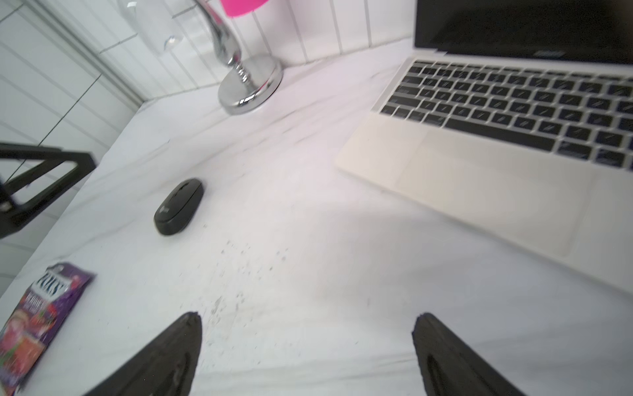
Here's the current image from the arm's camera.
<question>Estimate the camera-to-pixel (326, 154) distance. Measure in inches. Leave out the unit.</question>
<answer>13</answer>
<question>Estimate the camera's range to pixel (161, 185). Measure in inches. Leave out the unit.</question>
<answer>17</answer>
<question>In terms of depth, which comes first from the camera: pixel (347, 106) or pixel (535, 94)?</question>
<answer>pixel (535, 94)</answer>
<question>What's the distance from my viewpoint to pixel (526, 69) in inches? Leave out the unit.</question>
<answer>10</answer>
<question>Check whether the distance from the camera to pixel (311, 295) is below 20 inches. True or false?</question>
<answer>True</answer>
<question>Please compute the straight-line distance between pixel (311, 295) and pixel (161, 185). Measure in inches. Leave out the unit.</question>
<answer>15</answer>
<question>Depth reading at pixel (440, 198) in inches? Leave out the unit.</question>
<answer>9</answer>
